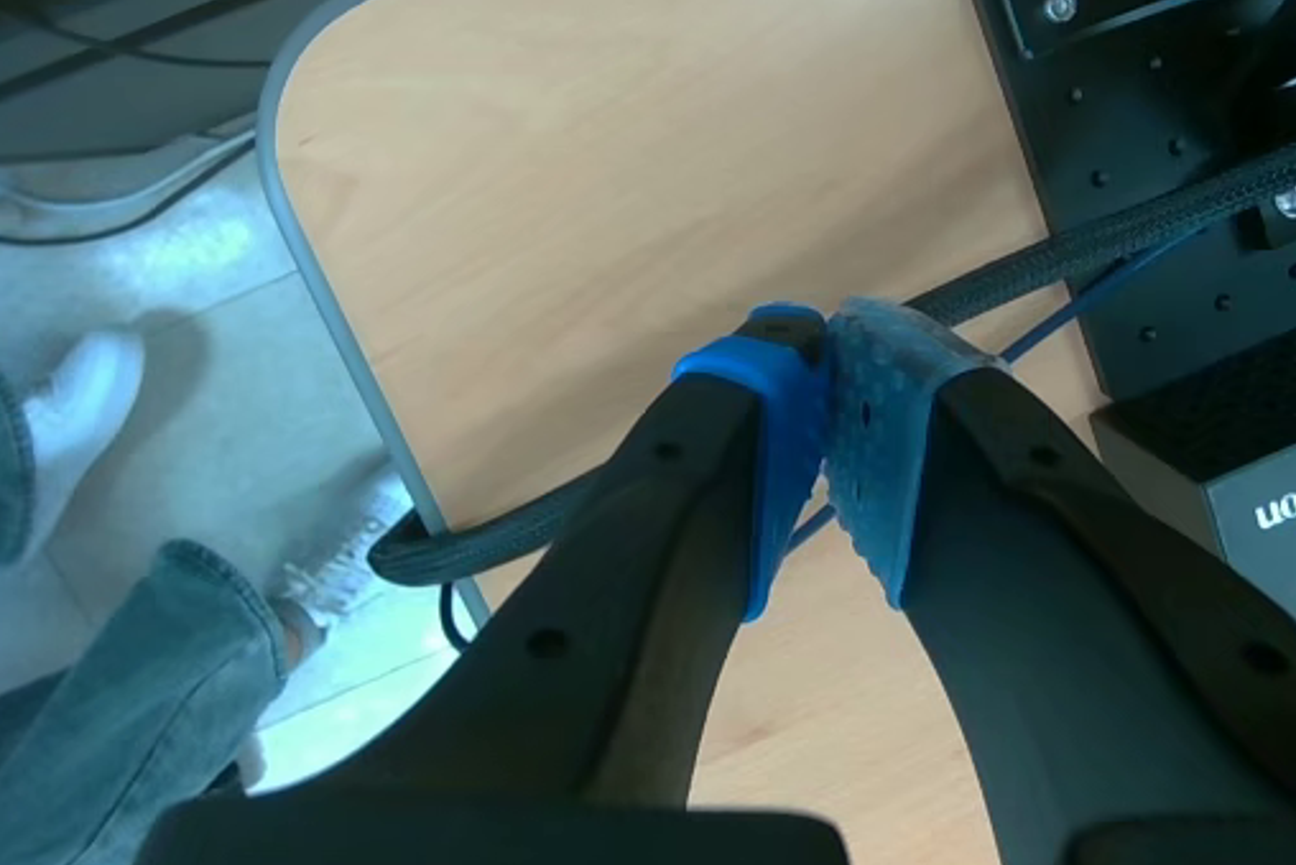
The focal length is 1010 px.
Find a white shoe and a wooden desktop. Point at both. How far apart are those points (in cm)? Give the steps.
White shoe: pixel (65, 394), depth ≈ 89.7 cm
Wooden desktop: pixel (654, 113), depth ≈ 33.4 cm
Gap across the image ≈ 59.5 cm
Depth gap = 89.7 − 33.4 = 56.3 cm
Distance = √(gap across the image² + depth gap²) = √(59.5² + 56.3²) = 81.9 cm
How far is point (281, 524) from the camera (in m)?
1.06
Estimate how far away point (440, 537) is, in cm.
34.9
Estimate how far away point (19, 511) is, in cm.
90.2
